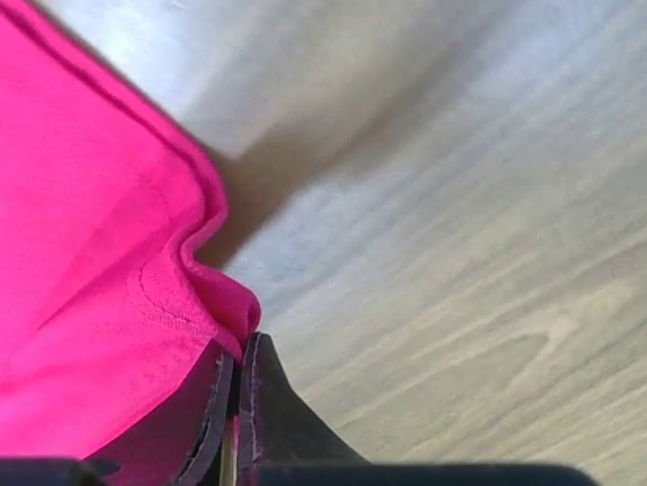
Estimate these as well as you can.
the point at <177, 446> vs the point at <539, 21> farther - The point at <539, 21>
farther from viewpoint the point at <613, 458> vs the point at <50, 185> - The point at <613, 458>
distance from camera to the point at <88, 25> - 6.3 inches
